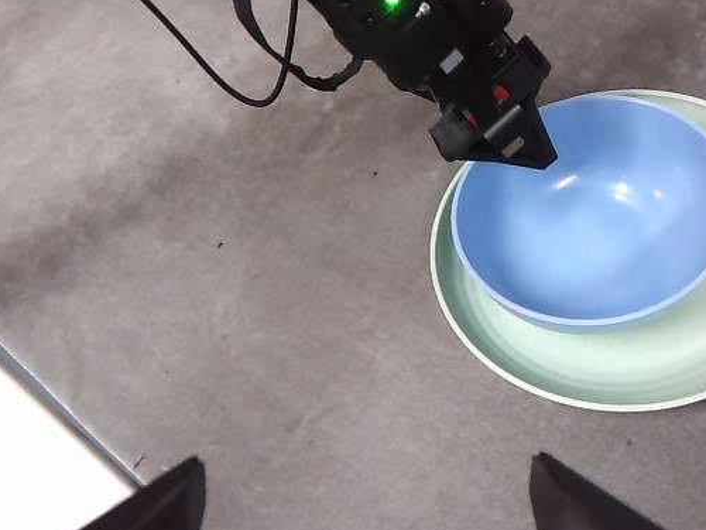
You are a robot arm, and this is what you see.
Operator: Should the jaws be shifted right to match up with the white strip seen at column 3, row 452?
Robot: no
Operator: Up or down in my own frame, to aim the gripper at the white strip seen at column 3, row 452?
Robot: down
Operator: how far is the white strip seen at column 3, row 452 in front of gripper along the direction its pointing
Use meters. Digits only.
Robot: 0.264
